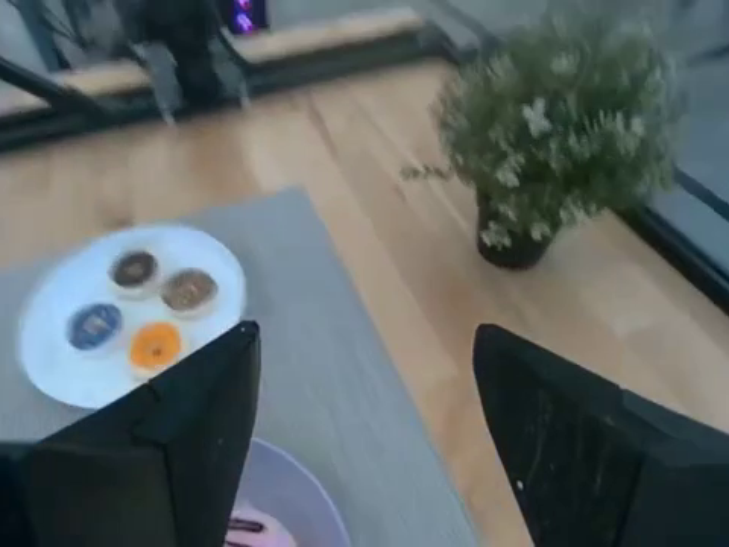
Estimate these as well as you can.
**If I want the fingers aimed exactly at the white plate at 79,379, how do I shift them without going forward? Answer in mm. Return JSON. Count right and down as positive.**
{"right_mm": -217, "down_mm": 170}

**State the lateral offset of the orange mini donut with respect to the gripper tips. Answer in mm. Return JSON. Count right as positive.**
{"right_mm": -153}

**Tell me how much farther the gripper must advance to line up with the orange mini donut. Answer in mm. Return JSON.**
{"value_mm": 264}

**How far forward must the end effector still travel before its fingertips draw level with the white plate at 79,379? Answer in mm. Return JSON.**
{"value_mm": 258}

